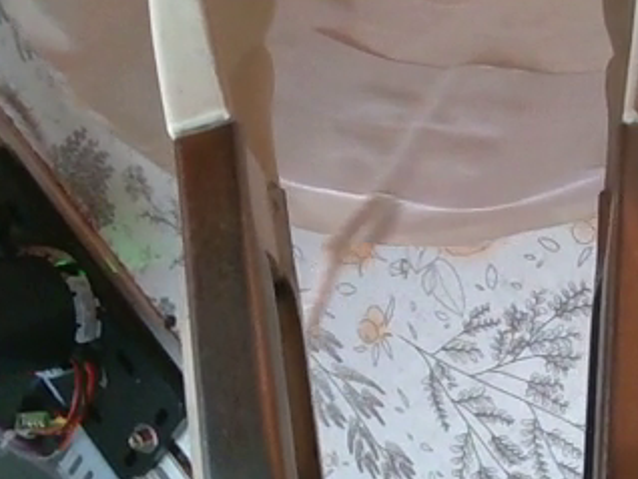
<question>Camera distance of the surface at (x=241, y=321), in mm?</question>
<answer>82 millimeters</answer>
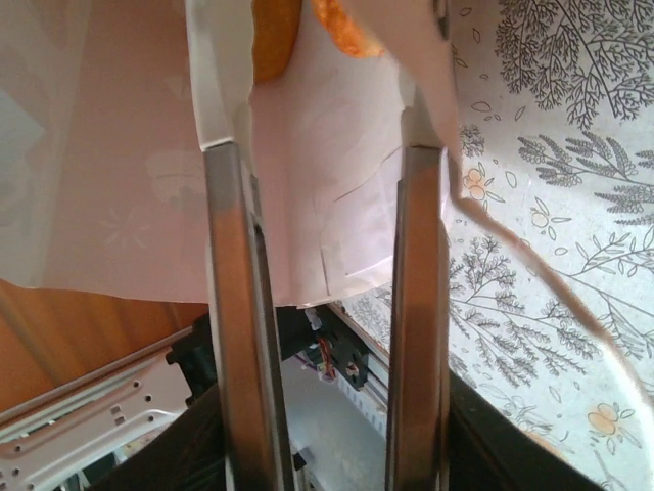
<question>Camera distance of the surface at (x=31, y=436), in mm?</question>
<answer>355 millimeters</answer>
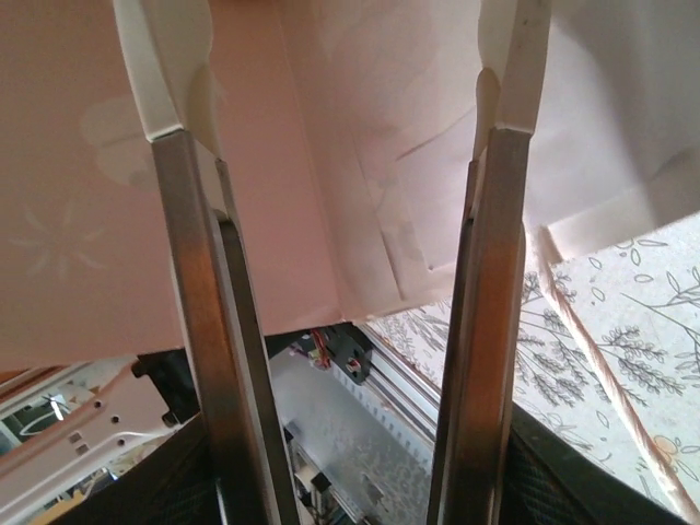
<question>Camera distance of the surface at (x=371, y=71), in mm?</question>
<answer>219 millimeters</answer>
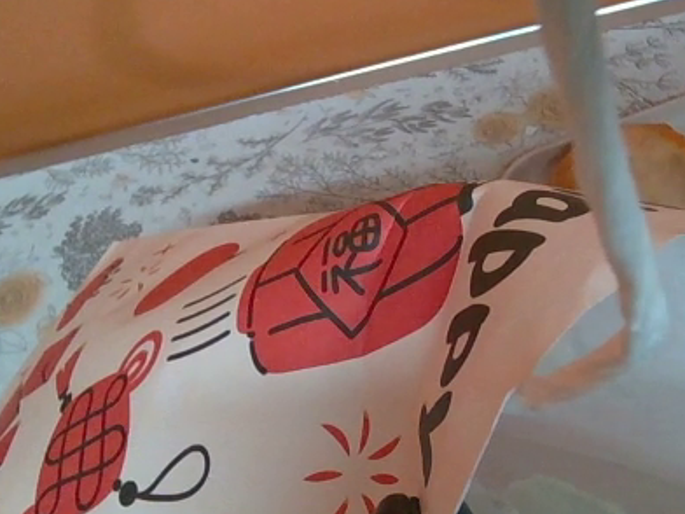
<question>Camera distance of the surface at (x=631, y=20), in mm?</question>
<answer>447 millimeters</answer>
